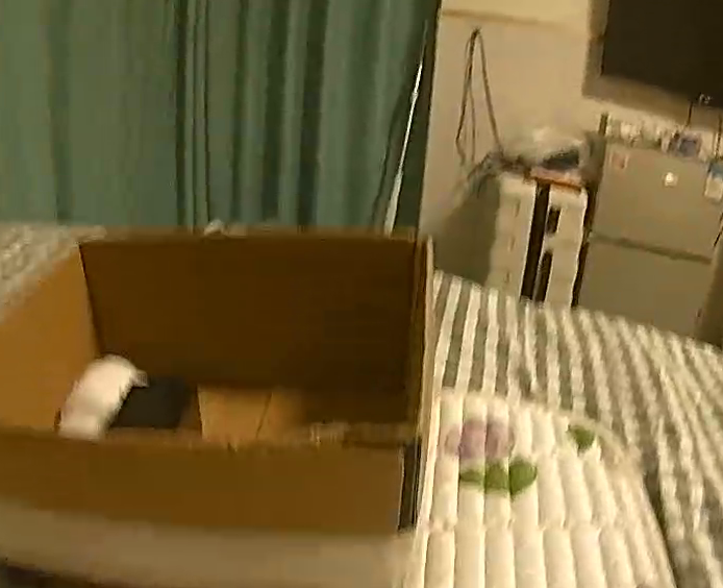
<question>Estimate depth: the open cardboard box at x=189, y=483. (in metres)</question>
<answer>0.22</answer>
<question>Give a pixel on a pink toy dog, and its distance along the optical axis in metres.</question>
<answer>Not visible.</answer>
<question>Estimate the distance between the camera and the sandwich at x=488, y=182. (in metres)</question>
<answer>Not found.</answer>
